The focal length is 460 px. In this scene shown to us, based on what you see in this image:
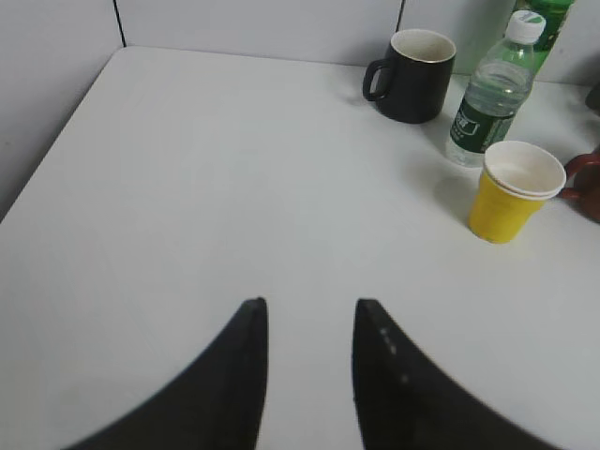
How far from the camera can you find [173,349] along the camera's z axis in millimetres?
362

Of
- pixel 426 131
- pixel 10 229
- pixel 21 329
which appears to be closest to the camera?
pixel 21 329

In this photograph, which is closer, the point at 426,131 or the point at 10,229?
the point at 10,229

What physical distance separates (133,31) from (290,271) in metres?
0.44

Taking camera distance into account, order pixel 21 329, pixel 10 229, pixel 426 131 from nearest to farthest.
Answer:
pixel 21 329, pixel 10 229, pixel 426 131

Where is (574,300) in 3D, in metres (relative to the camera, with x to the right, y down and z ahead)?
(0.249, 0.083, 0.423)

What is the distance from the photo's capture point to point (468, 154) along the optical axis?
1.744 ft

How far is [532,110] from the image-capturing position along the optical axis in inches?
25.19

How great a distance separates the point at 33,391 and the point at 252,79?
1.481 feet

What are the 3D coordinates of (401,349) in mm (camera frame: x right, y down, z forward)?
(20, 28, 91)

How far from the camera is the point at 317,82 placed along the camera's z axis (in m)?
0.65

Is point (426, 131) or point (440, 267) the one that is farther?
point (426, 131)

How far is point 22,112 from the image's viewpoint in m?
0.54

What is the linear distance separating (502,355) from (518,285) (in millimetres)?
80

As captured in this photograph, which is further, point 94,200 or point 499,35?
point 499,35

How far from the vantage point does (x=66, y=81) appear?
1.929ft

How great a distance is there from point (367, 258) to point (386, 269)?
2.1 centimetres

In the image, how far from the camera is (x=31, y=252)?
0.42 metres

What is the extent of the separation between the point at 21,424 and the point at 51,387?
28 millimetres

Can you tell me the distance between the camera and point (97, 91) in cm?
59.1

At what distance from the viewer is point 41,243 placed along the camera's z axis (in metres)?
0.42

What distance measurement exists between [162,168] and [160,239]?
0.330 ft

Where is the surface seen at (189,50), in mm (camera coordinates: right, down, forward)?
(-160, -231, 673)
